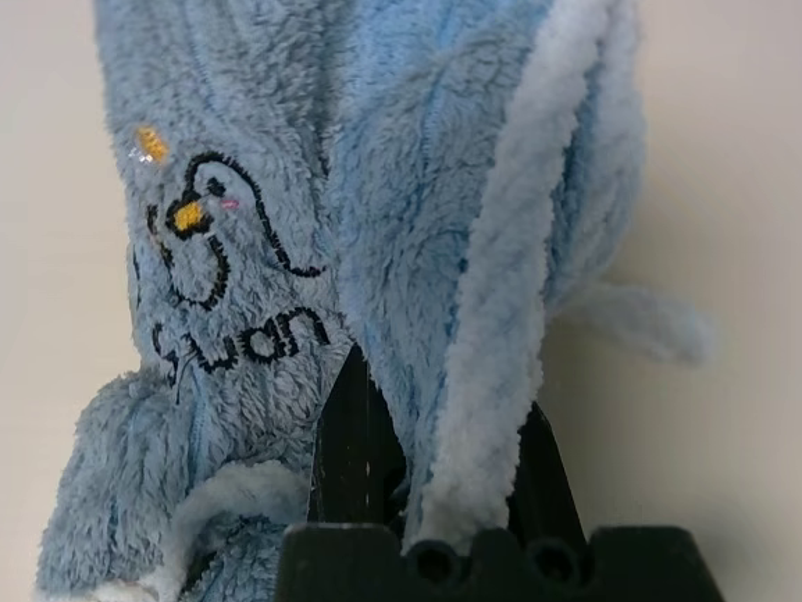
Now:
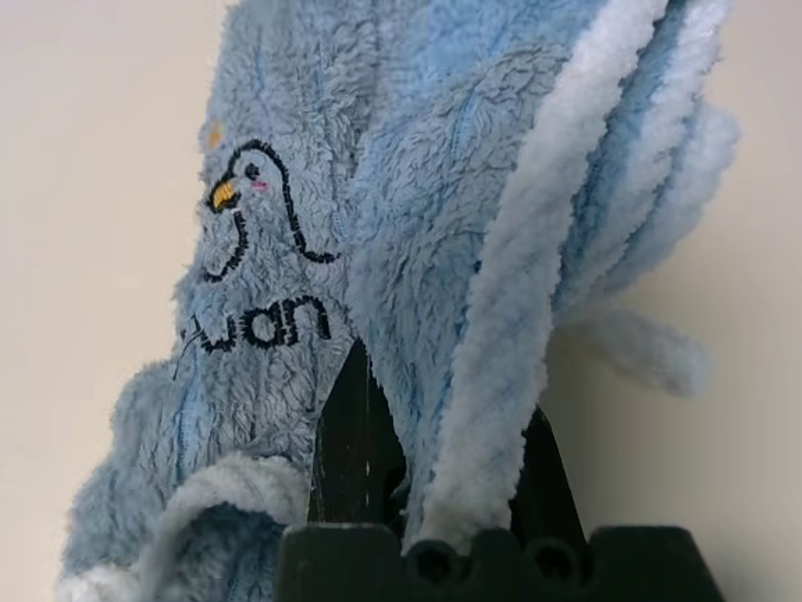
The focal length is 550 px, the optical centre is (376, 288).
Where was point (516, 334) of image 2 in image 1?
moved
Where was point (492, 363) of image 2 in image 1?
moved
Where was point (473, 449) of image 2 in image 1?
moved
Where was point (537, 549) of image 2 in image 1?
on the gripper
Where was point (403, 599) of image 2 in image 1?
on the gripper
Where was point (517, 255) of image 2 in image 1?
moved
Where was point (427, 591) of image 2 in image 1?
on the gripper
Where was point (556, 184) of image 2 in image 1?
moved
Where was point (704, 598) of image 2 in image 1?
on the gripper
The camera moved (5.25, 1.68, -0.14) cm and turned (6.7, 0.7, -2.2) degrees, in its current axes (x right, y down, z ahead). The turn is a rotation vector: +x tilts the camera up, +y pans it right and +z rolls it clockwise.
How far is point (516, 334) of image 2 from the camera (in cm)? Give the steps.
Match in image 1: it moved, so can't triangulate
Depth by eye ≈ 7.6 cm
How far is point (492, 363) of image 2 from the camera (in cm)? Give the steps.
Match in image 1: it moved, so can't triangulate
Depth by eye ≈ 7.5 cm
